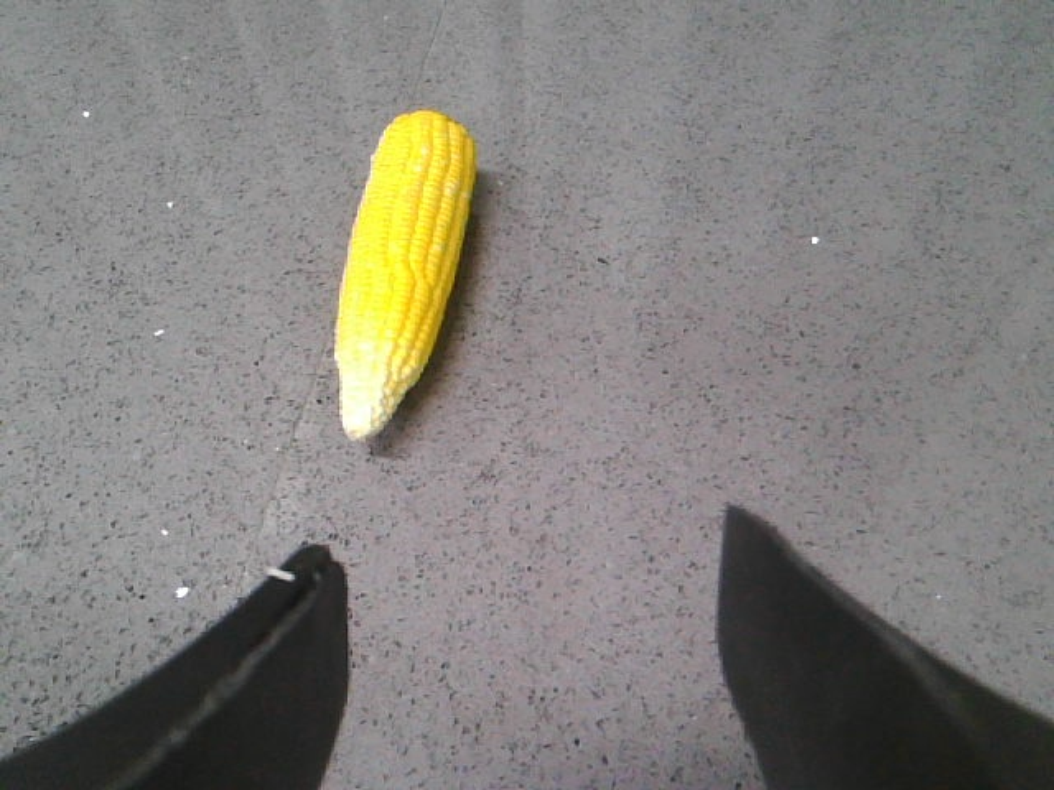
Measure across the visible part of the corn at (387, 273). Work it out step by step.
True size ≈ 4.6 cm
Opposite edges: (346, 264), (450, 287)
Apparent size = √((450 − 346)² + (287 − 264)²) = 107 px
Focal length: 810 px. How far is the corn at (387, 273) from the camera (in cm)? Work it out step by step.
Depth = focal length × true size / apparent size = 810 × 4.6 / 107 = 34.8 cm
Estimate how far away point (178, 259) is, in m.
0.405
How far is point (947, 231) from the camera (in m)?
0.408
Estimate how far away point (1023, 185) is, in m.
0.428
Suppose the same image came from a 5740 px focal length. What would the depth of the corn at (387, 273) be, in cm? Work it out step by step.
Depth = focal length × true size / apparent size = 5740 × 4.6 / 107 = 246.8 cm
